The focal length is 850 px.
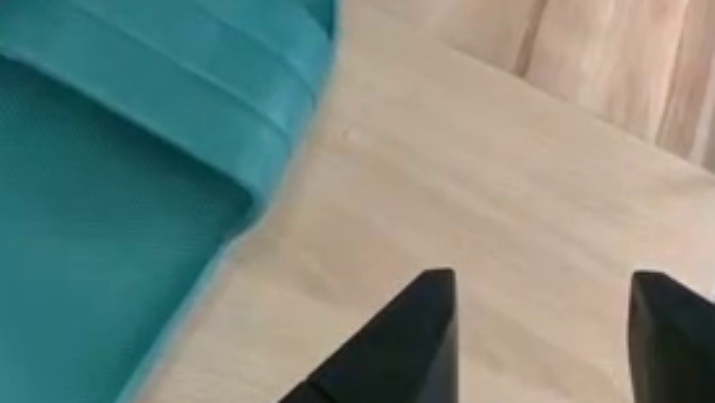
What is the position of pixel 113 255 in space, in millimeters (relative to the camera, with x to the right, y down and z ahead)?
(-76, 17, 287)

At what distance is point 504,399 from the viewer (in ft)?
1.10

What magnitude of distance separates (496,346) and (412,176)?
0.250 feet

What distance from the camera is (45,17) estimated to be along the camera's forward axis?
0.857 ft

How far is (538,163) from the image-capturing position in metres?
0.36

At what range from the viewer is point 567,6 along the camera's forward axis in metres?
0.45

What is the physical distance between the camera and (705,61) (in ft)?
1.51

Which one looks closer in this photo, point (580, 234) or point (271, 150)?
point (271, 150)

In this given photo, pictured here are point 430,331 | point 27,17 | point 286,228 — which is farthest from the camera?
point 286,228

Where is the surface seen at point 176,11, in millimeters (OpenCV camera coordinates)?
(-55, -59, 272)

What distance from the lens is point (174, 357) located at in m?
0.31

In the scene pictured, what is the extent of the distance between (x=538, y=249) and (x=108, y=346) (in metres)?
0.17

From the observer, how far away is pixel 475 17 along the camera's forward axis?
16.86 inches

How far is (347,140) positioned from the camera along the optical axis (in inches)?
13.58

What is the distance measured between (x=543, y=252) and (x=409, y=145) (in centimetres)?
7.2

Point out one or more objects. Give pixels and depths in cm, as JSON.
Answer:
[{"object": "teal slides", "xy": [98, 142], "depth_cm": 29.3}]

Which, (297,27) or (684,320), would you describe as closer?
(684,320)

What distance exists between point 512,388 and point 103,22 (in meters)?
0.20
